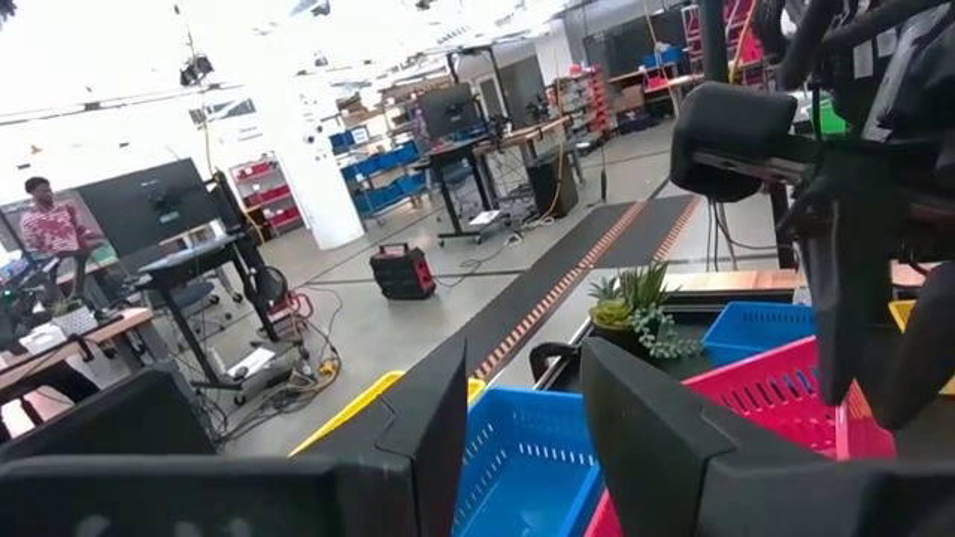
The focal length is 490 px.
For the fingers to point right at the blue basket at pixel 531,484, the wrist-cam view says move down.
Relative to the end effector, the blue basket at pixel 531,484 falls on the right.
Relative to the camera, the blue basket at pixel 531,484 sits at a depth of 13.7 inches.
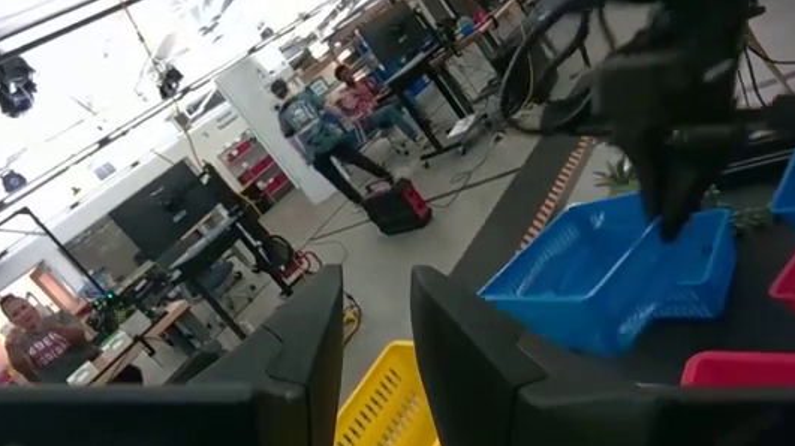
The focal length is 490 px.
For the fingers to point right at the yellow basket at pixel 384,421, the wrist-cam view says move down.
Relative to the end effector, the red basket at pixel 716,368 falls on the right.
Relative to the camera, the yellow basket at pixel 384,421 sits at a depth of 15.1 inches.
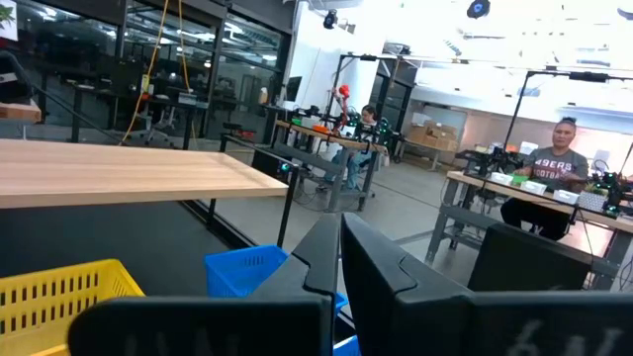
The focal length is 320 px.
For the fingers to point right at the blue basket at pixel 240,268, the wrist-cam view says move down.
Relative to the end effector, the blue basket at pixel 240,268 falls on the left.
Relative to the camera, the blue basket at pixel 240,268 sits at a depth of 17.4 inches.
